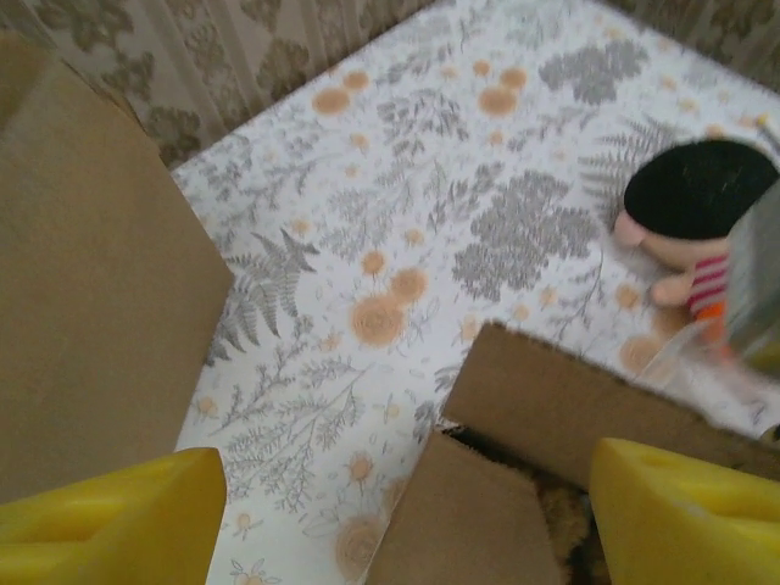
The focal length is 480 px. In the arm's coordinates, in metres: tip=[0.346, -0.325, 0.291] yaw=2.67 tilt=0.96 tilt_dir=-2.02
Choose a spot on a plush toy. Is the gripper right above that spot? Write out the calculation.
Plush toy: pixel (689, 195)
Where the gripper would land: (409, 505)
Offset right in the picture ~ 0.212 m
Offset up in the picture ~ 0.218 m
Picture right, in the arm's axes = (cos(yaw), sin(yaw)) = (cos(2.67), sin(2.67)) = (-0.891, 0.454)
Picture up, in the arm's axes = (-sin(yaw), cos(yaw)) = (-0.454, -0.891)
Move = offset right * picture right + offset up * picture up = 0.212 * (-0.891, 0.454) + 0.218 * (-0.454, -0.891) = (-0.288, -0.098) m
New position = tip + move = (0.346, -0.325) + (-0.288, -0.098) = (0.058, -0.423) m
Length of the move = sqrt((-0.288)**2 + (-0.098)**2) = 0.304 m
Lined up (within 0.02 m)? 0.304 >= 0.02, so no
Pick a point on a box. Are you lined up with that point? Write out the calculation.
Box: pixel (115, 279)
Where the gripper would land: (409, 505)
Offset right in the picture ~ -0.162 m
Offset up in the picture ~ 0.119 m
Picture right, in the arm's axes = (cos(yaw), sin(yaw)) = (cos(2.67), sin(2.67)) = (-0.891, 0.454)
Picture up, in the arm's axes = (-sin(yaw), cos(yaw)) = (-0.454, -0.891)
Move = offset right * picture right + offset up * picture up = -0.162 * (-0.891, 0.454) + 0.119 * (-0.454, -0.891) = (0.090, -0.180) m
New position = tip + move = (0.346, -0.325) + (0.090, -0.180) = (0.436, -0.505) m
Length of the move = sqrt(0.090**2 + (-0.180)**2) = 0.201 m
Lined up (within 0.02 m)? 0.201 >= 0.02, so no
